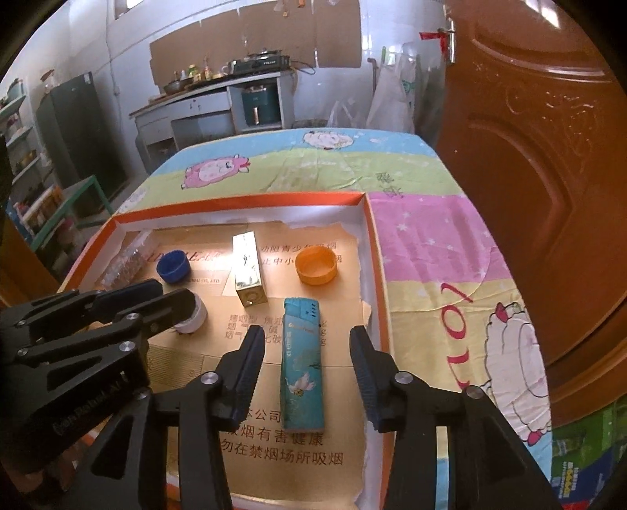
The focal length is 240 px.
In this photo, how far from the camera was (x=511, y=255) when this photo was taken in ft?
1.366

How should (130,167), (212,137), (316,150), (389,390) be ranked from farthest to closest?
1. (130,167)
2. (212,137)
3. (316,150)
4. (389,390)

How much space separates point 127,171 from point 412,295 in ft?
9.975

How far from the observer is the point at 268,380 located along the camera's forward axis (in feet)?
0.434

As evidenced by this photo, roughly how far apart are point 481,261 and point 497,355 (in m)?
0.092

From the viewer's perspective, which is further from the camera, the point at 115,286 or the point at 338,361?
the point at 115,286

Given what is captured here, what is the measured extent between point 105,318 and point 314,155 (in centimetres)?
32.8

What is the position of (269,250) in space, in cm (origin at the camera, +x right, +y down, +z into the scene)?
(-3.3, -1.5, 20.1)

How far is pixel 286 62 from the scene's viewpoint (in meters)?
1.110

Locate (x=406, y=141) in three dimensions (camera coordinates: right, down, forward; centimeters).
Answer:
(17.9, -23.4, 37.7)

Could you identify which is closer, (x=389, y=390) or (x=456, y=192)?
(x=389, y=390)

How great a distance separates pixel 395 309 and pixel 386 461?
0.338 ft

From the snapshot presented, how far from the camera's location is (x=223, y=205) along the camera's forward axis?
0.705 ft

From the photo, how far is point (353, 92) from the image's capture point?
1.437 m

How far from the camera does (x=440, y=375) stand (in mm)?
125

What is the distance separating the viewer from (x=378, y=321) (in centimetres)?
13.5

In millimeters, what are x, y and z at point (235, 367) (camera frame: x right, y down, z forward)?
(-28, 38, 85)

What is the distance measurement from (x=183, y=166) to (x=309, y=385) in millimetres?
434

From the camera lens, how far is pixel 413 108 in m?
1.010

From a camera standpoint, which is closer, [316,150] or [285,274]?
[285,274]

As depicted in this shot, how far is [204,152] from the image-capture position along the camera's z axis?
1.365 ft

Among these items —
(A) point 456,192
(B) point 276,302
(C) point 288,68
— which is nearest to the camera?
(B) point 276,302

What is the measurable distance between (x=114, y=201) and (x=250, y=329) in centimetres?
268.7
